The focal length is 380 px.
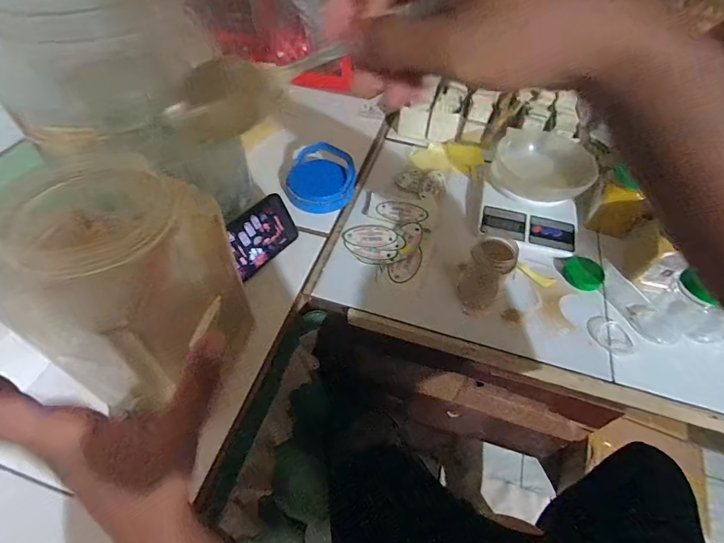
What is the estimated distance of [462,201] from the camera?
0.667 m

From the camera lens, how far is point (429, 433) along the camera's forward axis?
3.691 ft

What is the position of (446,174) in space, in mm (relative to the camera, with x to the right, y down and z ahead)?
(153, -177, 701)

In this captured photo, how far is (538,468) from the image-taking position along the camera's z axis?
42.74 inches

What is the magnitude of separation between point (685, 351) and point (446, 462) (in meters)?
0.761

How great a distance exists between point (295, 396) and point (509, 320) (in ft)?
1.278

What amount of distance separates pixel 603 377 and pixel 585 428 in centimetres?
18.1

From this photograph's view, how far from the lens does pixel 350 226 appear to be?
0.615 m

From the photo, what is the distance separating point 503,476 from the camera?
3.546 ft

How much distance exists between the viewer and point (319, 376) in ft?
2.290

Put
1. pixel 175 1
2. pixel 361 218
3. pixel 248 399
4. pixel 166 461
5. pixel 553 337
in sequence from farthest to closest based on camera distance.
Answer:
1. pixel 175 1
2. pixel 361 218
3. pixel 553 337
4. pixel 248 399
5. pixel 166 461

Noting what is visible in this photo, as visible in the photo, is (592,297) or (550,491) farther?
(550,491)

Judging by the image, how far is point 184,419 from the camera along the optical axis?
0.232m

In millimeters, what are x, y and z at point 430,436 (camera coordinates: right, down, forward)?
(199, 480, 1120)

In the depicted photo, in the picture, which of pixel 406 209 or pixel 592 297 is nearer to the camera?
pixel 592 297

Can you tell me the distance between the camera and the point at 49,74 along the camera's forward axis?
39.4 centimetres

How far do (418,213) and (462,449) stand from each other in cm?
80.4

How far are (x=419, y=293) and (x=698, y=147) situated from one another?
0.380 meters

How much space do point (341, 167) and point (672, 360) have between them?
21.40 inches

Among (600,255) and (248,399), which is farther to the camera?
(600,255)

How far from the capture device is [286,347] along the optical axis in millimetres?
510

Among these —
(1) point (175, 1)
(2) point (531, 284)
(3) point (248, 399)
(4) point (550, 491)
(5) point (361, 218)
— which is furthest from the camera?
(4) point (550, 491)

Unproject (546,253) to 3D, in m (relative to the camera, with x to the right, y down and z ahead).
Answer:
(0.284, -0.028, 0.592)
